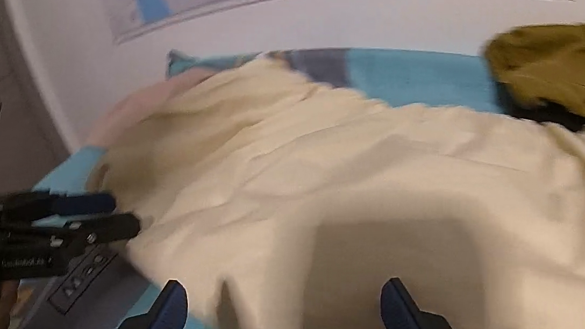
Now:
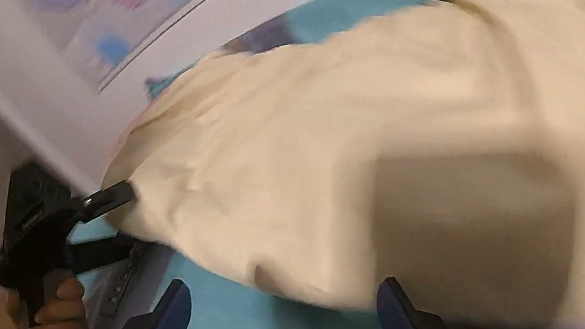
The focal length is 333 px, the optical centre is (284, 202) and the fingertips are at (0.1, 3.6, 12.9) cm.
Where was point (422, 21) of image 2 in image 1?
[519, 142]
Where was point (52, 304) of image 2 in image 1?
out of view
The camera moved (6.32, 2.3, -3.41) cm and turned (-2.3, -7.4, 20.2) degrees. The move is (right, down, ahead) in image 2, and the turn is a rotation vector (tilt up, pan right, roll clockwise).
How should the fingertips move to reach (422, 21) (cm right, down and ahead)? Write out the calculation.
In image 1: (519, 142)
Lens distortion: too large to triangulate
Depth by eye: about 19.4 cm
Right of the camera: about 9.7 cm
Down from the camera: about -12.7 cm
Offset = (right, down, depth) - fingertips = (9.7, -12.7, 19.4) - (0.1, 3.6, 12.9) = (9.6, -16.3, 6.5) cm
If I closed now, would that point be between the fingertips? no
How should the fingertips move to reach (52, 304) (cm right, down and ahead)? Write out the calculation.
In image 1: out of view, so can't triangulate
Depth by eye: about 22.4 cm
Right of the camera: about -19.9 cm
Down from the camera: about 8.8 cm
Offset = (right, down, depth) - fingertips = (-19.9, 8.8, 22.4) - (0.1, 3.6, 12.9) = (-20.0, 5.2, 9.5) cm
If I closed now, would that point be between the fingertips? no
